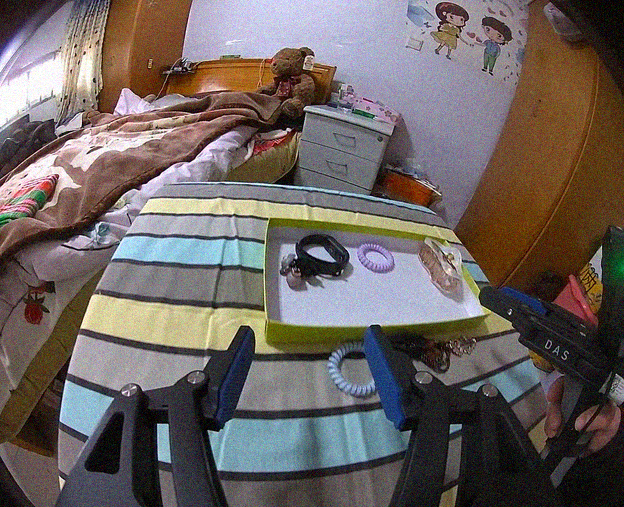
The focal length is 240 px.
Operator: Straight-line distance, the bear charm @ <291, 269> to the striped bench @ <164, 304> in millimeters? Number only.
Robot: 139
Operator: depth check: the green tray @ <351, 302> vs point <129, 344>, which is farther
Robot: green tray @ <351, 302>
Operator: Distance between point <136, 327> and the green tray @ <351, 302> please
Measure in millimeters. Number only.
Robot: 225
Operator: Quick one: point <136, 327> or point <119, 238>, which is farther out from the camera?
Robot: point <119, 238>
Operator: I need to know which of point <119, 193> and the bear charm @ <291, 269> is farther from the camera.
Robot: point <119, 193>
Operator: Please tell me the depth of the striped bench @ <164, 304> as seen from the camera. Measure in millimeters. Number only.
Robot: 207
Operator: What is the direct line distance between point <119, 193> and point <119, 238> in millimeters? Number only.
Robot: 115
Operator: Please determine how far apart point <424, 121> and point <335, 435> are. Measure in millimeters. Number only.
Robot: 1527
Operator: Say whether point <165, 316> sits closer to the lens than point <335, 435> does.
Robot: No
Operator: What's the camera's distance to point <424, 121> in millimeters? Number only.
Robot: 1098
